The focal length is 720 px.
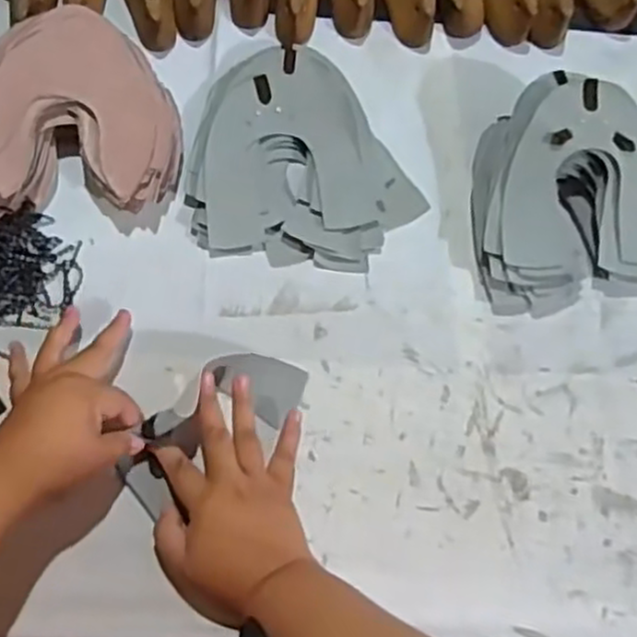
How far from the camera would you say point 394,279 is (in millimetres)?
678

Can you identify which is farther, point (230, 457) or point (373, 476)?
point (373, 476)

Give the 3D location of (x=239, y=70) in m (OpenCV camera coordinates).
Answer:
(-0.078, -0.245, 0.685)

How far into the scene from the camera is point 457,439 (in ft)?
2.142

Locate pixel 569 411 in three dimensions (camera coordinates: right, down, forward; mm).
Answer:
(204, 72, 678)

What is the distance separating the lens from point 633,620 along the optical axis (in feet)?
2.100

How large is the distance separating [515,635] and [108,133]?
51.0cm

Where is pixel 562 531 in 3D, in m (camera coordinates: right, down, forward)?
(0.185, 0.162, 0.651)

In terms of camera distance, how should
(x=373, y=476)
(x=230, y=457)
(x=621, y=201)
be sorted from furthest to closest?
(x=621, y=201)
(x=373, y=476)
(x=230, y=457)

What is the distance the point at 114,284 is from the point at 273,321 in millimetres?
145

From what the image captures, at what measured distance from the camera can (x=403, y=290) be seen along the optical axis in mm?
677

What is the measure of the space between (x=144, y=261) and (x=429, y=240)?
264 millimetres

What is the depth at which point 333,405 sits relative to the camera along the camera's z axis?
0.637 m

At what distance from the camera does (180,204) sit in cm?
65.7

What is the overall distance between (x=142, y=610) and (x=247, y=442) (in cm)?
14.9

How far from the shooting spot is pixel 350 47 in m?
0.733

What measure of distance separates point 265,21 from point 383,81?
0.140 metres

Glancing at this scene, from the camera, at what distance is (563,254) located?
694 millimetres

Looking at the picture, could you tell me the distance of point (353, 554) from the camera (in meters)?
0.603

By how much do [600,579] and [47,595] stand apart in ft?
1.396

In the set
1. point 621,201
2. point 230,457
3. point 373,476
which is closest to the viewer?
point 230,457

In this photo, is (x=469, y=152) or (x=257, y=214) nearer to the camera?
(x=257, y=214)
